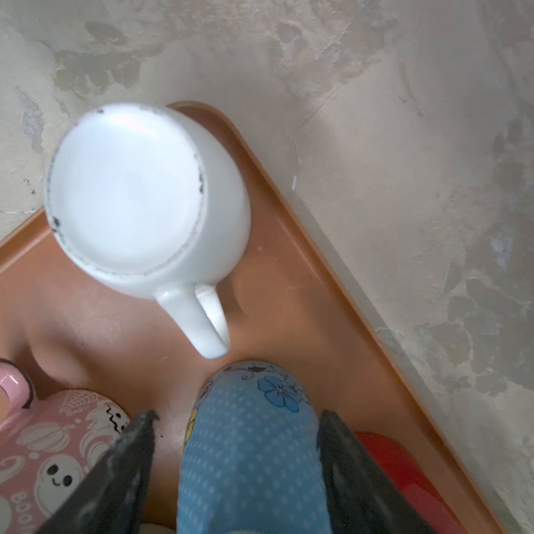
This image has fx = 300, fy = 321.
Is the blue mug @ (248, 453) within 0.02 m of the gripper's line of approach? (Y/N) N.
